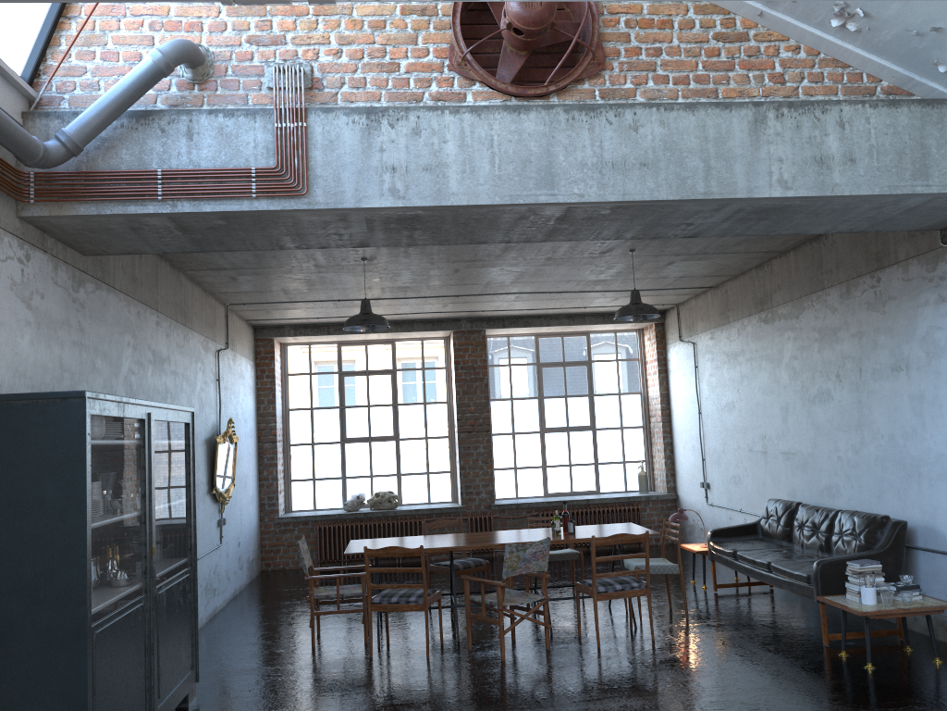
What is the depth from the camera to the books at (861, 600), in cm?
670.2
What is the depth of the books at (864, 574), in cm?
673.3
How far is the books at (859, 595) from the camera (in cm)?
670.5
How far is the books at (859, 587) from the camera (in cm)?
672.8
